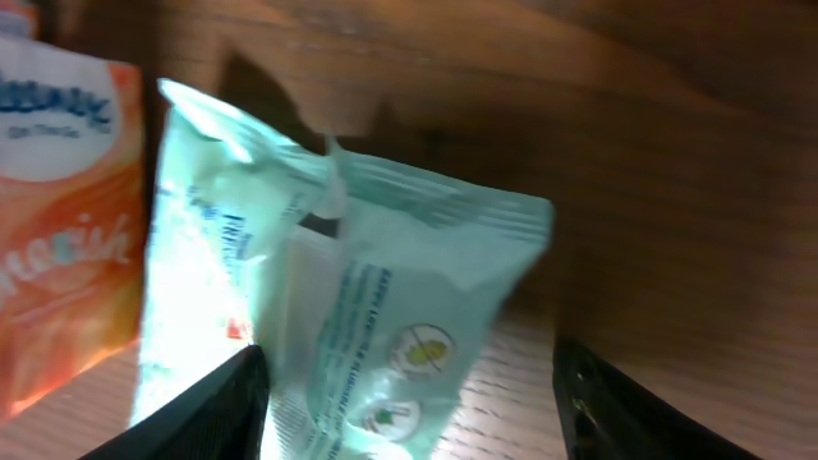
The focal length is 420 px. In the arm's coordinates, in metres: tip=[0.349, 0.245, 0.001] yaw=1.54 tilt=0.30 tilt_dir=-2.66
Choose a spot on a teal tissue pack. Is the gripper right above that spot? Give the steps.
Teal tissue pack: at (382, 281)
Going straight down, the gripper lands at: (404, 380)
Gap right in the picture ≈ -0.002 m
Gap up in the picture ≈ 0.027 m
Picture right, in the arm's axes = (cos(yaw), sin(yaw)) = (cos(1.54), sin(1.54)) = (0.031, 1.000)
Picture up, in the arm's axes = (-sin(yaw), cos(yaw)) = (-1.000, 0.031)
Move = gap right × picture right + gap up × picture up = -0.002 × (0.031, 1.000) + 0.027 × (-1.000, 0.031) = (-0.027, -0.001) m
Goal = tip + move = (0.349, 0.245) + (-0.027, -0.001) = (0.322, 0.244) m
Length of the move = √((-0.027)² + (-0.001)²) = 0.027 m
Lined up (within 0.02 m)? 0.027 ≥ 0.02, so no
